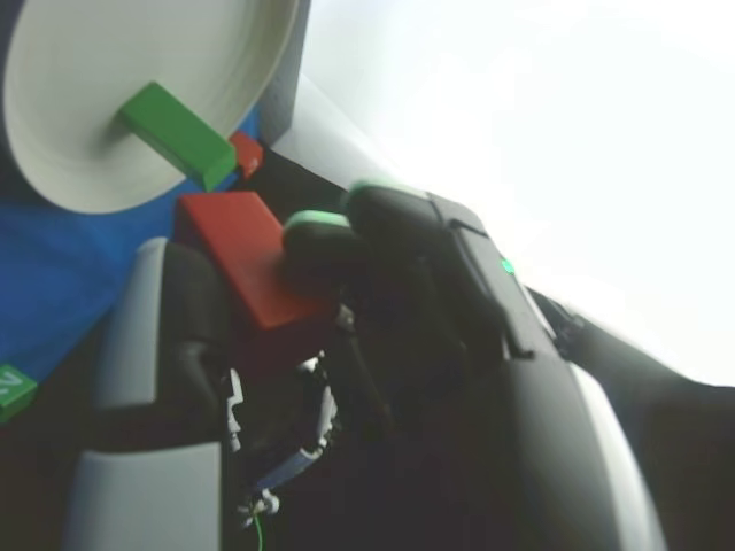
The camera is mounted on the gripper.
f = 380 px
depth to the point at x=4, y=260: 22.4 centimetres
nearer of the point at x=157, y=102 and the point at x=275, y=188: the point at x=157, y=102
the point at x=170, y=46 depth: 22.5 centimetres
the point at x=288, y=184 depth value: 53.1 centimetres
the point at x=15, y=234 camera distance: 21.9 centimetres
direct distance the point at x=15, y=234–the point at x=4, y=260: 2.0 centimetres
3D dist the point at x=288, y=184 to the point at x=170, y=46: 30.6 centimetres
the point at x=190, y=18 camera distance: 22.1 centimetres
